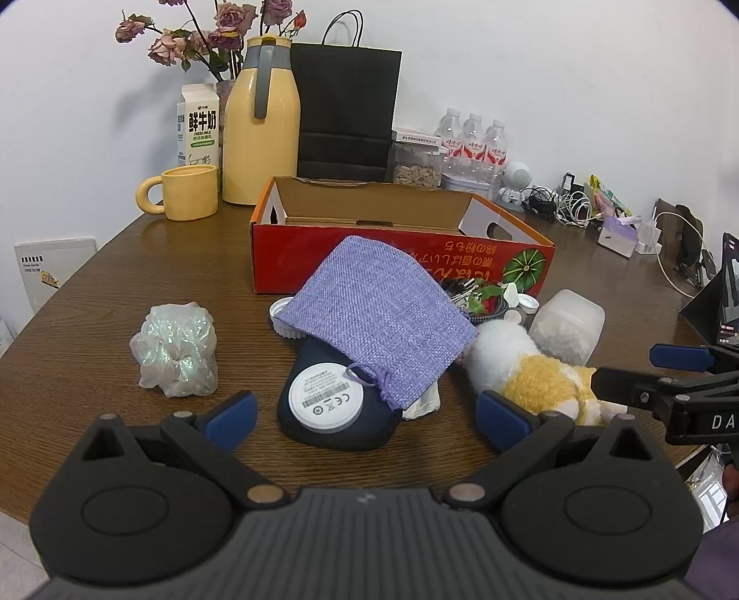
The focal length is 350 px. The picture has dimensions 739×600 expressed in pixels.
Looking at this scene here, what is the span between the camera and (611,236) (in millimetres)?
684

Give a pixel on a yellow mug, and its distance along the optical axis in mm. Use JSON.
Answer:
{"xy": [190, 192], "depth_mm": 470}

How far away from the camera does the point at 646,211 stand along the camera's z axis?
3.134ft

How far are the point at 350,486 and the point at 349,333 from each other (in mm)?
91

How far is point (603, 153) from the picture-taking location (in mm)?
830

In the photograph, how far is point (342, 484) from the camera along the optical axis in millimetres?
173

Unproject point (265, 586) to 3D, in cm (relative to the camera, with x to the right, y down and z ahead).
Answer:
(-1.4, 4.0, 3.6)

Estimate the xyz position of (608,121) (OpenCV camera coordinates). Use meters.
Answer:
(0.761, -0.592, 0.770)

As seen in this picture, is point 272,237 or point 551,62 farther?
point 551,62

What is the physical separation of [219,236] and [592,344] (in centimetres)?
47.1

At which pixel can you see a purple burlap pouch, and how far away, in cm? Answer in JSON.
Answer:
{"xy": [379, 314], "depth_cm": 22.0}

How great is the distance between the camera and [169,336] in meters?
0.189

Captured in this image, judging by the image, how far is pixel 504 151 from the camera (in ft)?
2.520

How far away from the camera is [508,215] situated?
0.450m

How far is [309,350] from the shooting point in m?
0.217

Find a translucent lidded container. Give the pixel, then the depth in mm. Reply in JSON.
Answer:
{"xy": [566, 323], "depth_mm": 273}

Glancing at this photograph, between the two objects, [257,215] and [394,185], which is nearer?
[257,215]

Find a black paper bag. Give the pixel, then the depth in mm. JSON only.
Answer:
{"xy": [347, 111], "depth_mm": 637}

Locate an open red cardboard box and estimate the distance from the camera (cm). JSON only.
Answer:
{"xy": [439, 246], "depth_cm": 32.7}

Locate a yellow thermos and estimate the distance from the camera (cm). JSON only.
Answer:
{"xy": [261, 125], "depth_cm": 49.8}

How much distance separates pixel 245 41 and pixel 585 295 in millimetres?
815

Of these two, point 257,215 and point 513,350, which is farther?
point 257,215

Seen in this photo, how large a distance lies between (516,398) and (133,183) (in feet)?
3.206
